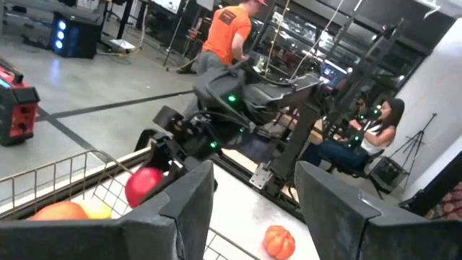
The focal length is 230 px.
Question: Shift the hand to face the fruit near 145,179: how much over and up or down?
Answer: Left 14.6 cm / down 13.5 cm

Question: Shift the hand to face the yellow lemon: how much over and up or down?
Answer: Left 26.6 cm / down 22.9 cm

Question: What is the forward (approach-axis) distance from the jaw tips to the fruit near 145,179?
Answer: 21.6 cm

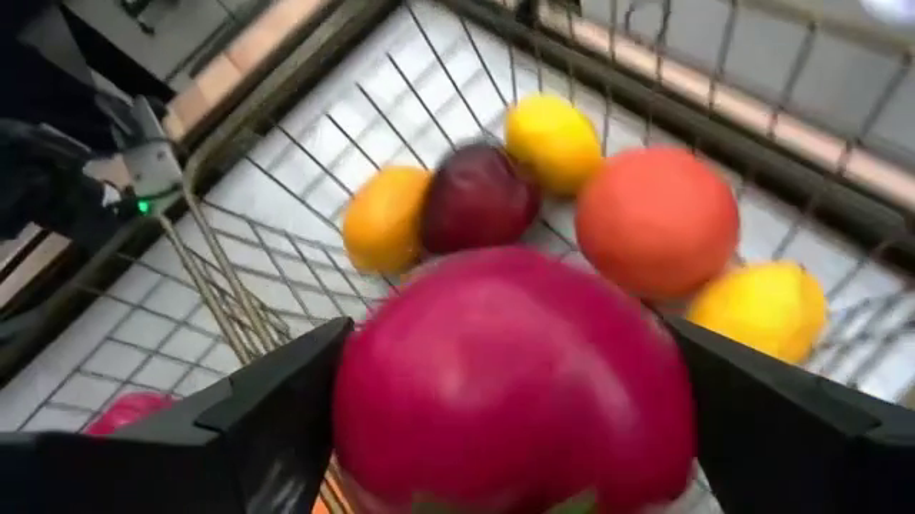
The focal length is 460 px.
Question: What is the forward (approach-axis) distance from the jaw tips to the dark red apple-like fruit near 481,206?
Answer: 15.6 cm

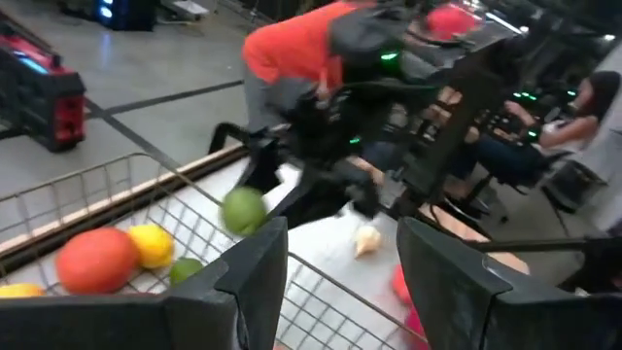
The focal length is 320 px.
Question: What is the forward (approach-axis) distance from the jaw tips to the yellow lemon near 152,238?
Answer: 25.9 cm

